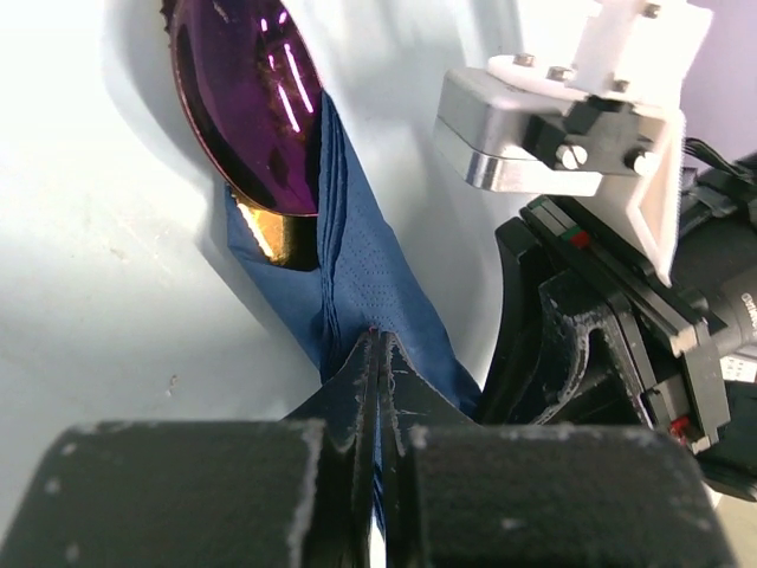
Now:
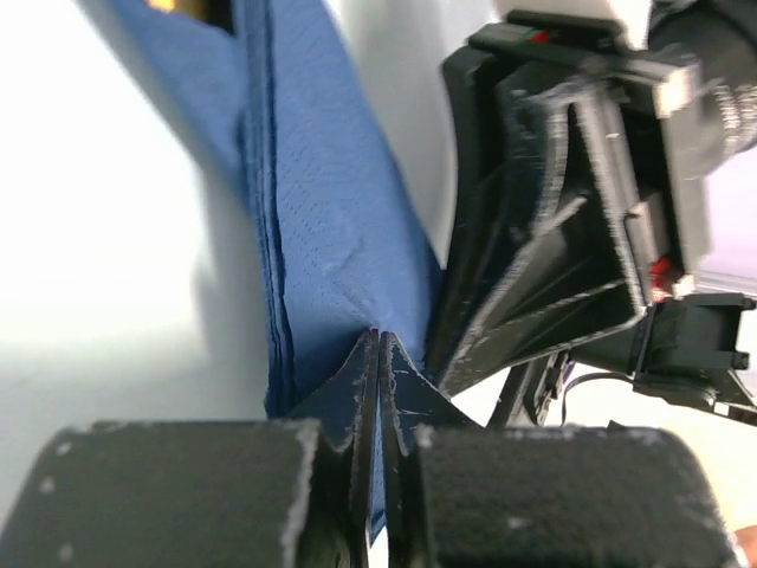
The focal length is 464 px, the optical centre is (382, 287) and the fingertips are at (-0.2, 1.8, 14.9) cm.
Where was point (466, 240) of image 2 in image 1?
[505, 371]
